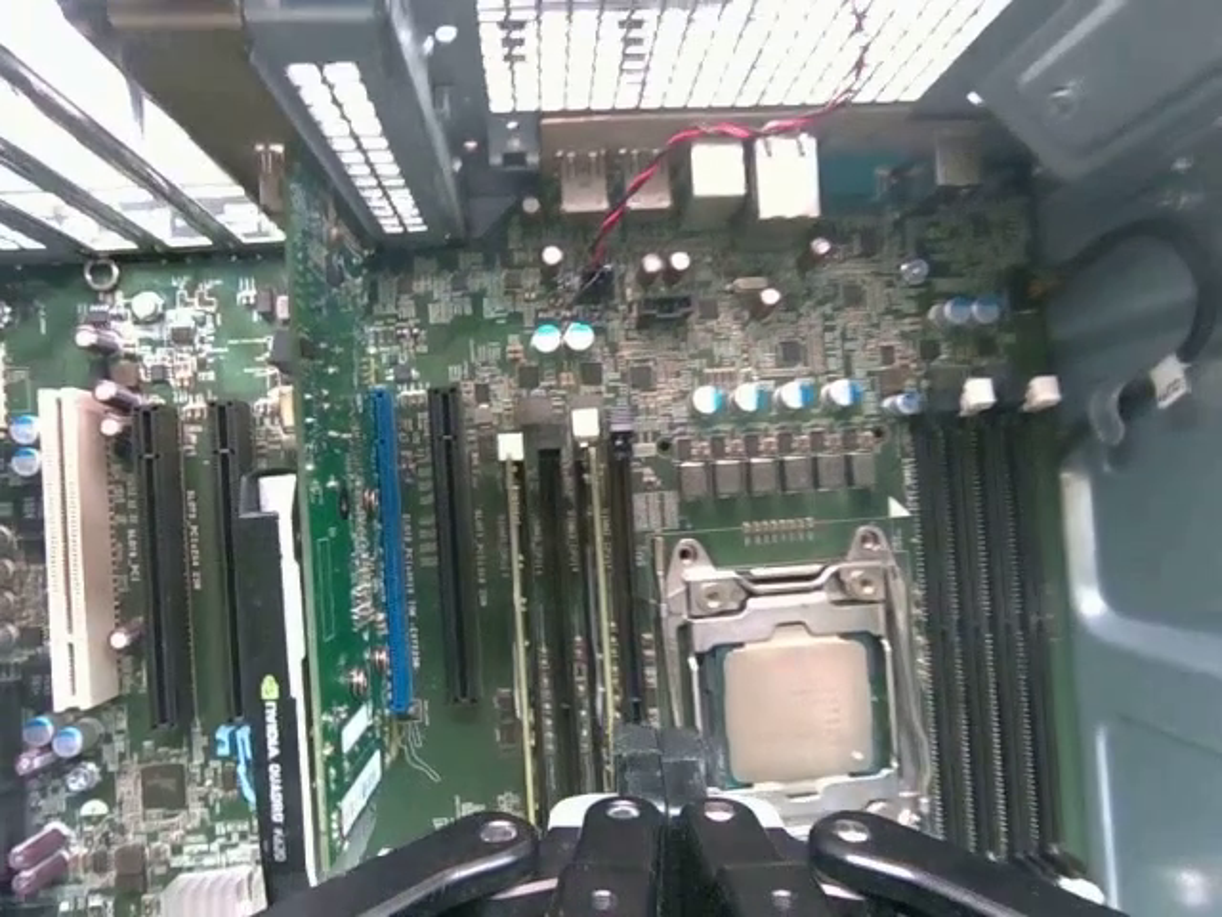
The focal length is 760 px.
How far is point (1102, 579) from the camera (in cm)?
22.6
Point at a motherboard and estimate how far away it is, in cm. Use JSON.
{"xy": [371, 530], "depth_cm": 19.7}
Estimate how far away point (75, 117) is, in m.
0.140
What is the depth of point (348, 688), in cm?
16.8
